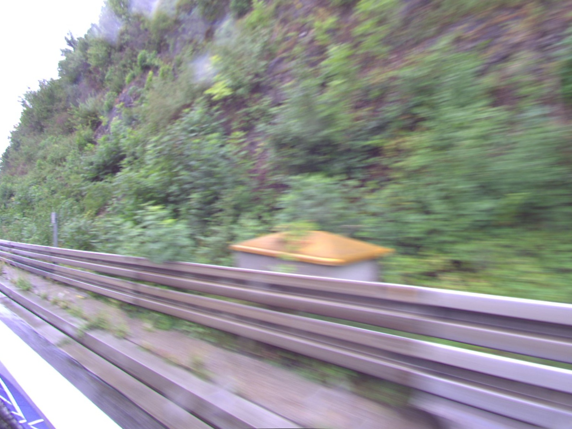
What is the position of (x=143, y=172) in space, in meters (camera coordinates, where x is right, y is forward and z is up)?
(-4.19, 10.60, 1.22)

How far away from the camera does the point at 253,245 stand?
6.41 metres

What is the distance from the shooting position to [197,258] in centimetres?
732

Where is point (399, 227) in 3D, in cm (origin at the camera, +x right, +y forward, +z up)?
(160, 501, -19)

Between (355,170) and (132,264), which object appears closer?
(355,170)

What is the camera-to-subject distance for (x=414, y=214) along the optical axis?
520 cm

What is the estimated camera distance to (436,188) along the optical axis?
18.2ft

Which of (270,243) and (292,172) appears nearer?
(270,243)

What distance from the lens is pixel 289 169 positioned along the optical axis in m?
7.42

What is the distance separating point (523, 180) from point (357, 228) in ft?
7.07

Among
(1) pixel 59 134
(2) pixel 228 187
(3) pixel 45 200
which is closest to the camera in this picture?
(2) pixel 228 187

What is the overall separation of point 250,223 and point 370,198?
2.43 metres

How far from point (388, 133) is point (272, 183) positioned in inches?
106

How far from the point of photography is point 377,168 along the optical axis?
6692 millimetres

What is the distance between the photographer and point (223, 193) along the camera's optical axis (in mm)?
7330

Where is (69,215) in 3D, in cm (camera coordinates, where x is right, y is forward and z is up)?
(-840, 1393, -2)

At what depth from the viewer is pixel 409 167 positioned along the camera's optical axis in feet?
19.8

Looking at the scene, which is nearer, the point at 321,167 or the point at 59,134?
the point at 321,167

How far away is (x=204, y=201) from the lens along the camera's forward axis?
7.47 meters

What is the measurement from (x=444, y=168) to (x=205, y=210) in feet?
15.8

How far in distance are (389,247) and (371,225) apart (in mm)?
371

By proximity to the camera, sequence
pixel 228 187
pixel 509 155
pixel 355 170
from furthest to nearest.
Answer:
pixel 228 187 → pixel 355 170 → pixel 509 155

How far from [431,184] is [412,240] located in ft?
4.14
